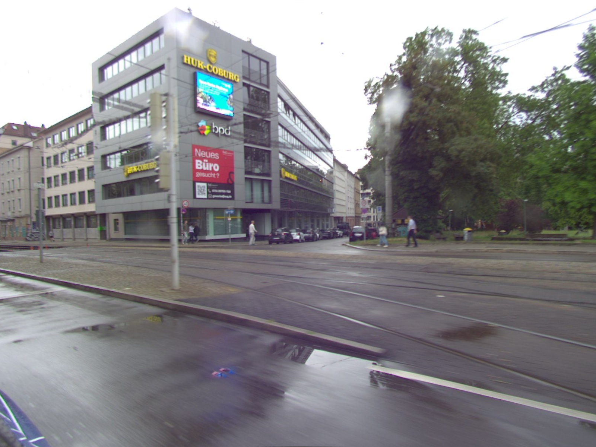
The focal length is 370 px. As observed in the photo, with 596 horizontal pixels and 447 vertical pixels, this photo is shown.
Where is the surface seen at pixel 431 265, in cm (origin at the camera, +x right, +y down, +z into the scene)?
(524, 160, 1447)

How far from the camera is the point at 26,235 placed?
59435mm

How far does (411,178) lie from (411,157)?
1.50 m

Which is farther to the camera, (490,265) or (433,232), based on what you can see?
(433,232)

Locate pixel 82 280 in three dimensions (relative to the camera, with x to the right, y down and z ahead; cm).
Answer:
(-676, 175, 1172)

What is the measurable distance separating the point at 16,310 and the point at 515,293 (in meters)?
10.7

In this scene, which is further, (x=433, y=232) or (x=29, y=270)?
(x=433, y=232)

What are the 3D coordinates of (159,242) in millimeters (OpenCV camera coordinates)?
(-14014, 1899, 37666)

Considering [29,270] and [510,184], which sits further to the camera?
[510,184]

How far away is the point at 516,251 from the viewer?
1829 cm

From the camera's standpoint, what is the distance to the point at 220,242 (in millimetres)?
34141

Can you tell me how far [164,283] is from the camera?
35.1 feet

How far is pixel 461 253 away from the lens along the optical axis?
1934 cm

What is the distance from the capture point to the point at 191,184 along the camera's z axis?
3142 cm

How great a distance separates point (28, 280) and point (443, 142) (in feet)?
80.1

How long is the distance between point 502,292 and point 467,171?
61.2 feet

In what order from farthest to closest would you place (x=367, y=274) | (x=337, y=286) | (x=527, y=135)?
1. (x=527, y=135)
2. (x=367, y=274)
3. (x=337, y=286)

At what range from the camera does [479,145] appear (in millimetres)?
22765

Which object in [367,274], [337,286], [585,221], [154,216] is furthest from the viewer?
[585,221]

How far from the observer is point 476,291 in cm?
851

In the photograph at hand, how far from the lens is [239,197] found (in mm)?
35528

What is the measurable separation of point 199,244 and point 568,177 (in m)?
27.1

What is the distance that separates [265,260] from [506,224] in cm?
4214
